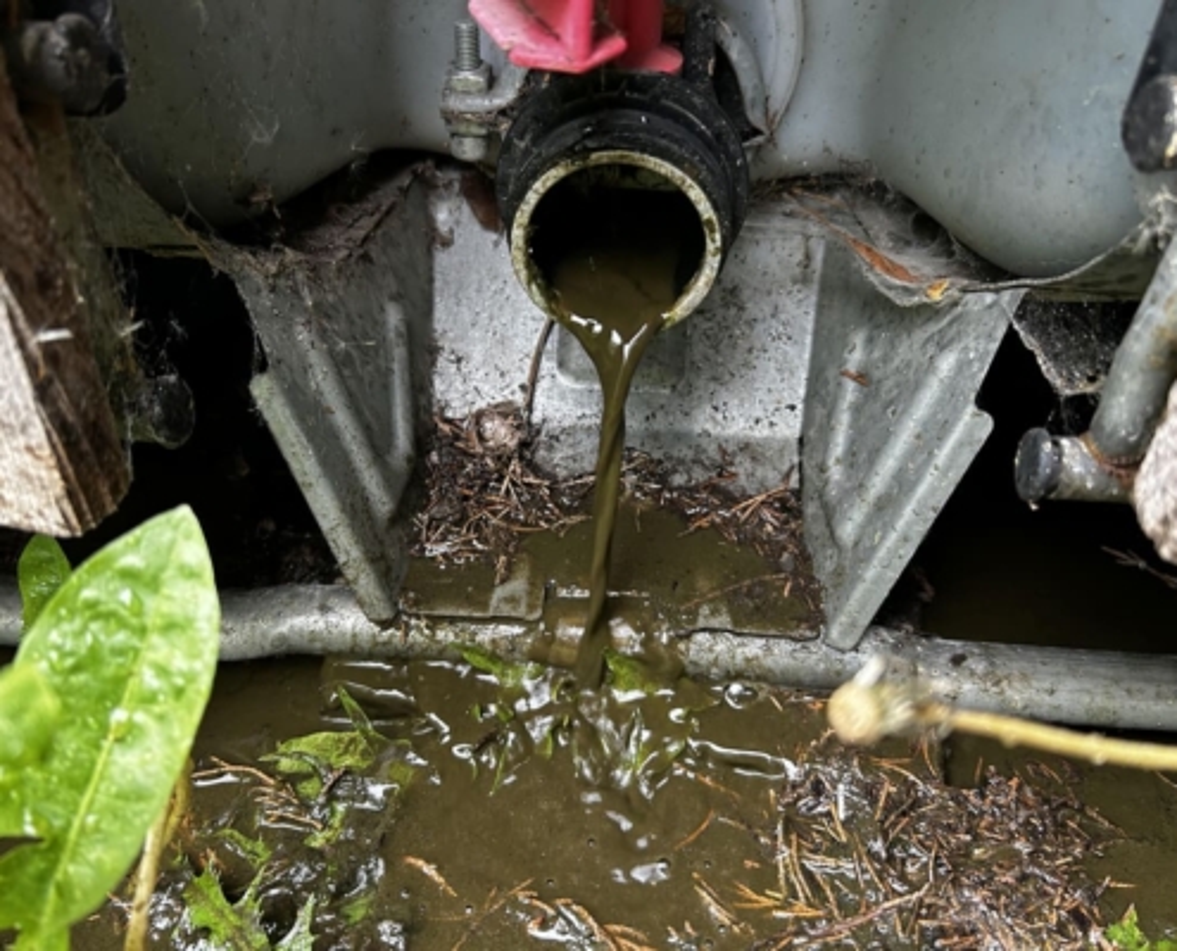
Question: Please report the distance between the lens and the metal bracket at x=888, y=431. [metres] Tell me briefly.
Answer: Looking through the camera, the metal bracket at x=888, y=431 is about 0.442 m away.

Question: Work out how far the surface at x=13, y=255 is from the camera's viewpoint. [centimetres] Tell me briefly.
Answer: From where the picture was taken, the surface at x=13, y=255 is about 31.3 cm away.

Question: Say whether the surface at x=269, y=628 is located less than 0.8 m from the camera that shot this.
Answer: Yes.

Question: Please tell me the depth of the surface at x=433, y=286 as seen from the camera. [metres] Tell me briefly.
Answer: Relative to the camera, the surface at x=433, y=286 sits at a depth of 0.506 m.

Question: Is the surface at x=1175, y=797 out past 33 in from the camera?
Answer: No.

